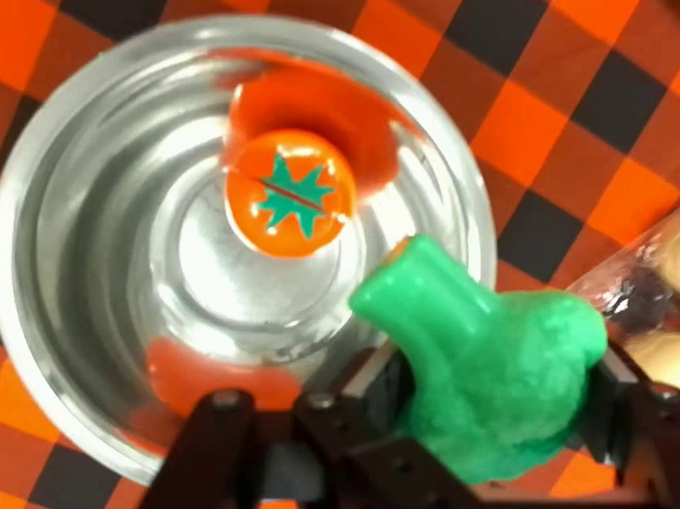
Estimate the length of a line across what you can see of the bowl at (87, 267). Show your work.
True size ≈ 17.9 cm
Edge pixels: (2, 336), (430, 95)
Size in the image = √((430 - 2)² + (336 - 95)²) = 491 px
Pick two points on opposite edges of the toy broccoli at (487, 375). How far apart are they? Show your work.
True size ≈ 4.9 cm
Edge pixels: (386, 334), (577, 412)
Size in the image = √((577 - 386)² + (412 - 334)²) = 206 px
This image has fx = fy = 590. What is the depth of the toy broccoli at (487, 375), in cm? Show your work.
Distance = focal length · true size / size in the image = 590 · 4.9 / 206 = 14.0 cm
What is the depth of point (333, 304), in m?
0.302
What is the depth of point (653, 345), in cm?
29.5
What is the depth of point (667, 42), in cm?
30.7
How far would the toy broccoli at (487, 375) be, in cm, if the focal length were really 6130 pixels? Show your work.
Distance = focal length · true size / size in the image = 6130 · 4.9 / 206 = 145.8 cm
